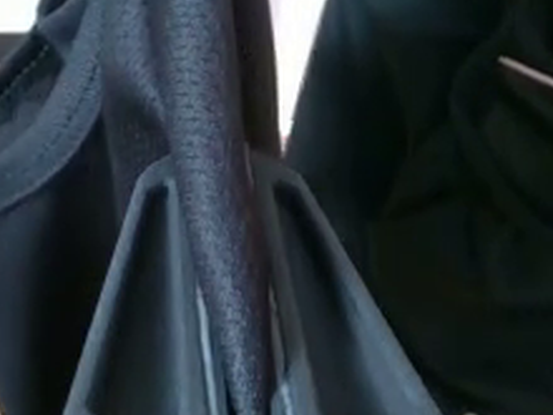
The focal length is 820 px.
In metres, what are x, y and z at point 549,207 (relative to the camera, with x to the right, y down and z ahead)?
(0.157, 0.000, 0.501)

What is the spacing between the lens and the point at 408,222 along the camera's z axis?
0.540 metres

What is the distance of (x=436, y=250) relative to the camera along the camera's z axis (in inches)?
20.93

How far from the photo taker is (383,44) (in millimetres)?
508

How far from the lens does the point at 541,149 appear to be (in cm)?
50.4

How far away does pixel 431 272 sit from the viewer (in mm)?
541

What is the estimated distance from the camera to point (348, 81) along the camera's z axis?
1.764 ft

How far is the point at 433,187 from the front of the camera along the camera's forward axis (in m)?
0.523

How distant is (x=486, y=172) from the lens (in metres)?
0.497

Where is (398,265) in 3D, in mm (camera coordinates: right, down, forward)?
(79, 39, 558)

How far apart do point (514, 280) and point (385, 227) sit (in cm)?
8.9

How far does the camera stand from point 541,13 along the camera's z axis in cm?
50.2

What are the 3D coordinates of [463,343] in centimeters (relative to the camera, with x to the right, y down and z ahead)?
(12.2, 9.1, 56.3)
